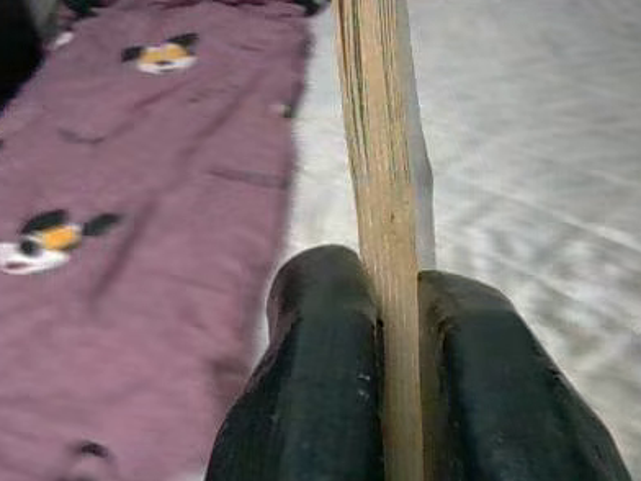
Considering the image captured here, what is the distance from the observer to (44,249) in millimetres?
728

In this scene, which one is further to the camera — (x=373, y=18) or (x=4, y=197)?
(x=4, y=197)

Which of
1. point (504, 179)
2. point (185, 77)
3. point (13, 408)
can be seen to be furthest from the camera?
point (185, 77)

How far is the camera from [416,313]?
89mm

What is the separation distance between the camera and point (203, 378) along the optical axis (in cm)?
52.6

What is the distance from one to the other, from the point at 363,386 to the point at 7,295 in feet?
2.24

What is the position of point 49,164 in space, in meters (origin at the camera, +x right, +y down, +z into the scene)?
(-0.351, -0.099, 0.879)

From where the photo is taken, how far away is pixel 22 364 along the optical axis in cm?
58.7

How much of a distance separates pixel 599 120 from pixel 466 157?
18.7 cm

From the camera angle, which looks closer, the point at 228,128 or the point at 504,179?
the point at 504,179

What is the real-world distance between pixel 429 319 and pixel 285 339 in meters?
0.02

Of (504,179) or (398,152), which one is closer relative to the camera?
(398,152)

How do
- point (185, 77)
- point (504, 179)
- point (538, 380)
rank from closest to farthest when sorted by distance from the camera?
point (538, 380), point (504, 179), point (185, 77)

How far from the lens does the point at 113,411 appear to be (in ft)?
1.71

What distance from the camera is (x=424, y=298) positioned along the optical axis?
8.7 centimetres

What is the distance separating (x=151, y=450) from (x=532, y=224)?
1.403 feet

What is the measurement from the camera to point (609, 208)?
68.3 cm

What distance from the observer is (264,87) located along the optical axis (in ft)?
3.16

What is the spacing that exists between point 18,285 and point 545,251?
20.75 inches

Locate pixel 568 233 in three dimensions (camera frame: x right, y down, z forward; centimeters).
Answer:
(24.9, -0.7, 66.0)

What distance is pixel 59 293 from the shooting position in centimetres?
65.4

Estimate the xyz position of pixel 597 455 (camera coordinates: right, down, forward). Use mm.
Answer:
(26, 20, 61)

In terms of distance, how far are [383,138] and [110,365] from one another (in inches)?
20.22
